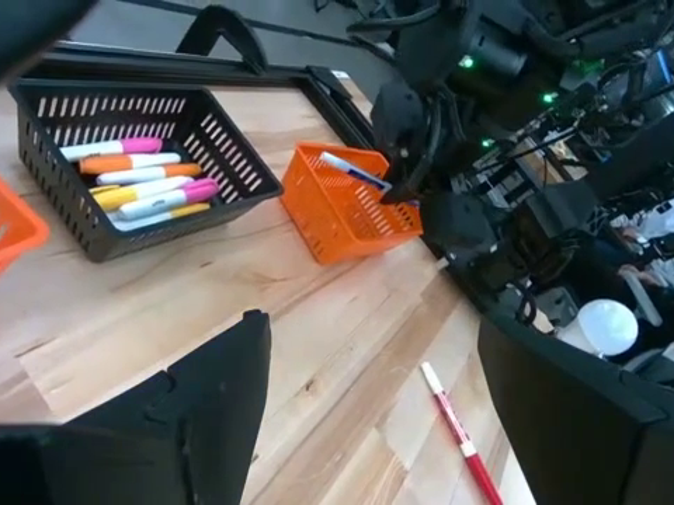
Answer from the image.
Q: What distance separates the spot at pixel (555,390) from the camera?
a: 0.04 metres b: 0.02 metres c: 0.08 metres
A: c
Q: What's the spatial distance between the spot at pixel (499,264) and the spot at pixel (84,76)?
a: 0.26 metres b: 0.48 metres
A: b
Q: When you look at this photo, can you tell me which of the two, the spot at pixel (392,169) or the spot at pixel (499,264), is positioned farther away from the camera that took it?
a: the spot at pixel (392,169) b: the spot at pixel (499,264)
A: b
Q: From the camera's viewpoint, is the spot at pixel (365,435) closer in than the spot at pixel (146,282)?
a: No b: Yes
A: a
Q: What's the z-distance of the spot at pixel (160,97) from the camera?
a: 0.17 metres b: 0.34 metres c: 0.04 metres d: 0.08 metres
A: b
Q: Camera-to-spot at pixel (84,76) range?
a: 0.36 metres b: 0.21 metres
A: a
Q: Work out how far the spot at pixel (365,435) is from the spot at pixel (146,282).
a: 0.60 metres b: 0.28 metres c: 0.41 metres d: 0.19 metres
A: d
